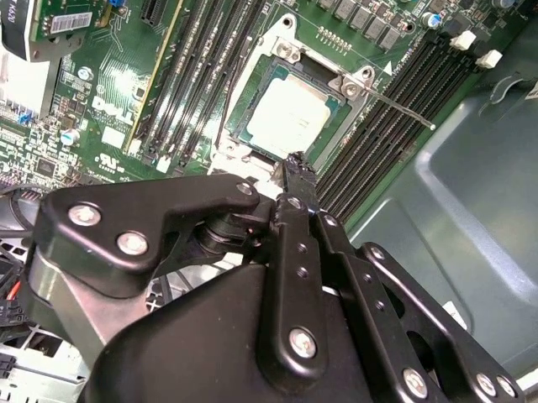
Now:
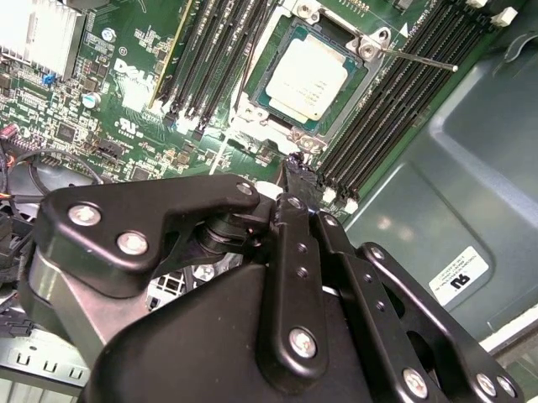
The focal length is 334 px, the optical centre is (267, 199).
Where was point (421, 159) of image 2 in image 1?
[406, 196]
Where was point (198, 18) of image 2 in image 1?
[176, 57]
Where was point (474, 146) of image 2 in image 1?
[458, 190]
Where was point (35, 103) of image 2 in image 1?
[13, 139]
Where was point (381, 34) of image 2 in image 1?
[364, 72]
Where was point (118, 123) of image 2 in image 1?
[98, 159]
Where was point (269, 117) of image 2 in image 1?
[251, 154]
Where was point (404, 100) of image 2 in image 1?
[389, 136]
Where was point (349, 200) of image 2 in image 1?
hidden
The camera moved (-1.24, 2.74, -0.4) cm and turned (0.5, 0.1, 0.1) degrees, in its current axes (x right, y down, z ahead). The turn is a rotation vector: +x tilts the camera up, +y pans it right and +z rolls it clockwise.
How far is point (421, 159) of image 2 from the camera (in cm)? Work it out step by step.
Same point in image 1: (406, 196)
Lens distortion: small
Without the rotation = (406, 196) rotated by (-0.5, -0.1, -0.1) degrees = (405, 199)
Parallax in y = 199 - 159 = 40 px
Pixels from centre = 199 - 199 = 0 px
Depth = (focal length · move down - pixels from centre · move ahead) / parallax = (334 · 2.74 - 0 · (-0.4)) / 40 = (915.16 - 0) / 40 = 915.16 / 40 = 22.9 cm
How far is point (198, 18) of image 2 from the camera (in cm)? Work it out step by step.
Same point in image 1: (176, 57)
Lens distortion: small
Without the rotation = (176, 57) rotated by (-0.5, -0.1, -0.1) degrees = (175, 61)
Parallax in y = 61 - 18 = 43 px
Pixels from centre = 61 - 199 = -138 px
Depth = (focal length · move down - pixels from centre · move ahead) / parallax = (334 · 2.74 - (-138) · (-0.4)) / 43 = (915.16 - 55.2) / 43 = 859.96 / 43 = 20.0 cm
